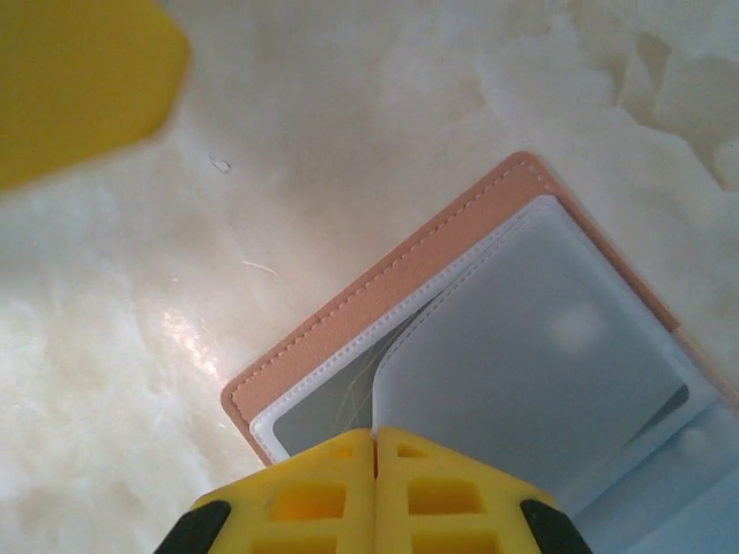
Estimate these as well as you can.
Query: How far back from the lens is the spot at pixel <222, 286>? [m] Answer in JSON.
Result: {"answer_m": 0.13}
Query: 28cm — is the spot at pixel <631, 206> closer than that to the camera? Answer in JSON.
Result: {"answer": true}
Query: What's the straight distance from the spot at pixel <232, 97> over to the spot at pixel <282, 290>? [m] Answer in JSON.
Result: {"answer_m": 0.06}
